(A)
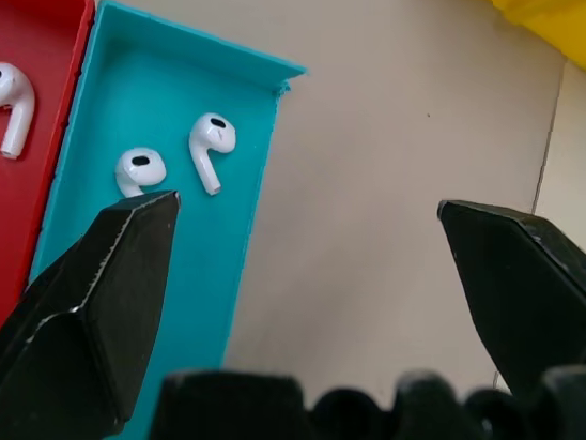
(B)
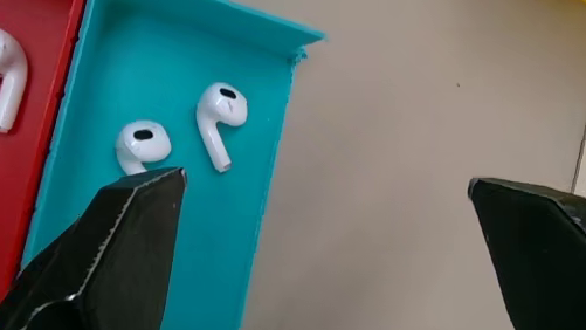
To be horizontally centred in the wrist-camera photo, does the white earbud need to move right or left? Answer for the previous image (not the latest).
right

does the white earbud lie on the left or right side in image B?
left

